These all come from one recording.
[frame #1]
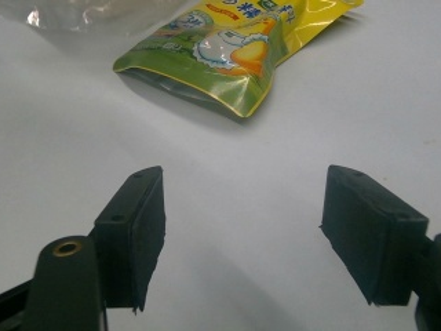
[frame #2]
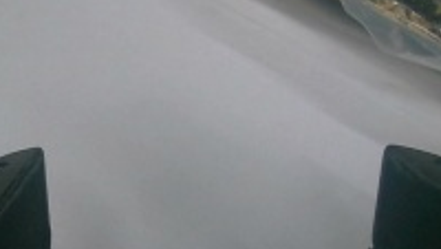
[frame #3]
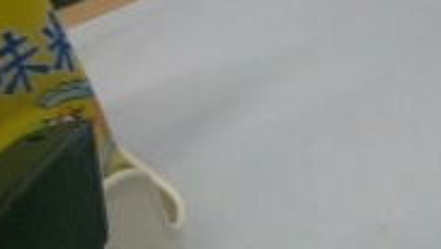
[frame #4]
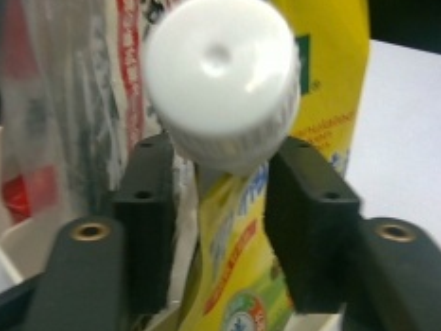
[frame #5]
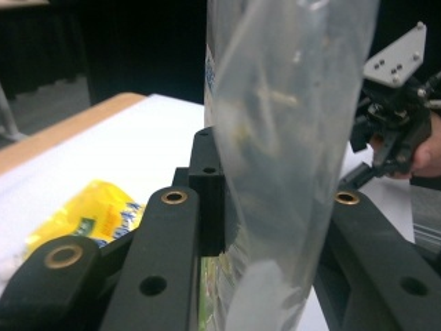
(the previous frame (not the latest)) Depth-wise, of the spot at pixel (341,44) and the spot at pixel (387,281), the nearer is the spot at pixel (387,281).
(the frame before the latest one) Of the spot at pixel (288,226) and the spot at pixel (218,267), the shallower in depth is the spot at pixel (288,226).
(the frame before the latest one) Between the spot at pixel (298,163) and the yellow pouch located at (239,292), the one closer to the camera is the spot at pixel (298,163).
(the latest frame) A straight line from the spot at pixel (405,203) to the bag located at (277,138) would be 0.411 meters long.
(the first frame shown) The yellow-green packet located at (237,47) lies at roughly 0.215 meters from the camera.
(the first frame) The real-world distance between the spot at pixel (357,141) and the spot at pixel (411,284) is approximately 0.136 meters.
